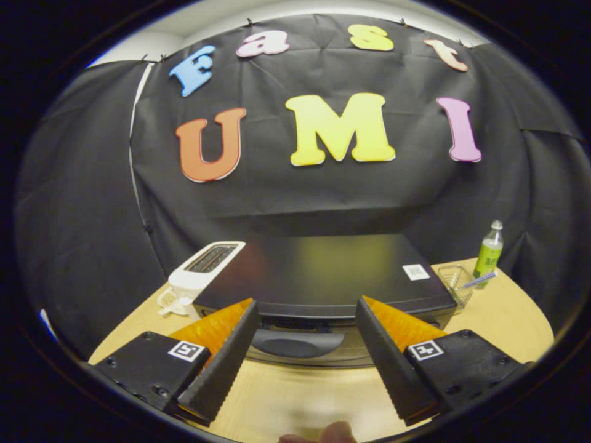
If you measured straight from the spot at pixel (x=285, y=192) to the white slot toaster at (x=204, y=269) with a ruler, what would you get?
39.5 cm

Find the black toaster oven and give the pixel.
(x=322, y=271)

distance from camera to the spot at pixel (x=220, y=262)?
38.6 cm

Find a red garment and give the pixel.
I can't answer that: there isn't a red garment in the photo.

